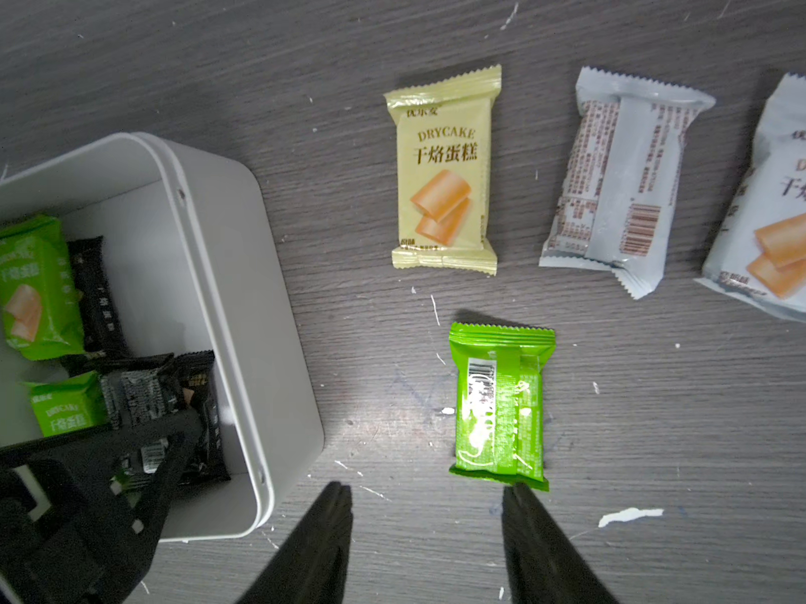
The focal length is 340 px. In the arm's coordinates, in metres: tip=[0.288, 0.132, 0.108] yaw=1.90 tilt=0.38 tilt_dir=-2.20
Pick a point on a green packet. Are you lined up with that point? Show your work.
Green packet: pixel (502, 357)
Spot straight below the gripper: (476, 381)
Error right in the image ≈ 0.012 m
Error up in the image ≈ 0.012 m
Image right, in the arm's axes = (cos(yaw), sin(yaw)) = (cos(1.90), sin(1.90)) = (-0.323, 0.946)
Image up, in the arm's axes = (-sin(yaw), cos(yaw)) = (-0.946, -0.323)
Move = error right · image right + error up · image up = 0.012 · (-0.323, 0.946) + 0.012 · (-0.946, -0.323) = (-0.015, 0.007) m
Target = tip + move = (0.288, 0.132) + (-0.015, 0.007) = (0.273, 0.139) m
Length of the move = √((-0.015)² + 0.007²) = 0.017 m
Lined up (within 0.02 m)? 0.017 < 0.02, so yes
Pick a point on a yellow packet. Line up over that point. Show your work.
Yellow packet: pixel (442, 114)
Spot straight below the gripper: (476, 381)
Error right in the image ≈ -0.018 m
Error up in the image ≈ 0.123 m
Image right, in the arm's axes = (cos(yaw), sin(yaw)) = (cos(1.90), sin(1.90)) = (-0.323, 0.946)
Image up, in the arm's axes = (-sin(yaw), cos(yaw)) = (-0.946, -0.323)
Move = error right · image right + error up · image up = -0.018 · (-0.323, 0.946) + 0.123 · (-0.946, -0.323) = (-0.111, -0.057) m
Target = tip + move = (0.288, 0.132) + (-0.111, -0.057) = (0.177, 0.075) m
Length of the move = √((-0.111)² + (-0.057)²) = 0.125 m
Lined up before the move (within 0.02 m)? 0.125 ≥ 0.02, so no
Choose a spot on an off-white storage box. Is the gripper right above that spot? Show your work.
Off-white storage box: pixel (213, 242)
Spot straight below the gripper: (476, 381)
Error right in the image ≈ -0.117 m
Error up in the image ≈ 0.065 m
Image right, in the arm's axes = (cos(yaw), sin(yaw)) = (cos(1.90), sin(1.90)) = (-0.323, 0.946)
Image up, in the arm's axes = (-sin(yaw), cos(yaw)) = (-0.946, -0.323)
Move = error right · image right + error up · image up = -0.117 · (-0.323, 0.946) + 0.065 · (-0.946, -0.323) = (-0.024, -0.132) m
Target = tip + move = (0.288, 0.132) + (-0.024, -0.132) = (0.264, 0.000) m
Length of the move = √((-0.024)² + (-0.132)²) = 0.134 m
Lined up (within 0.02 m)? 0.134 ≥ 0.02, so no
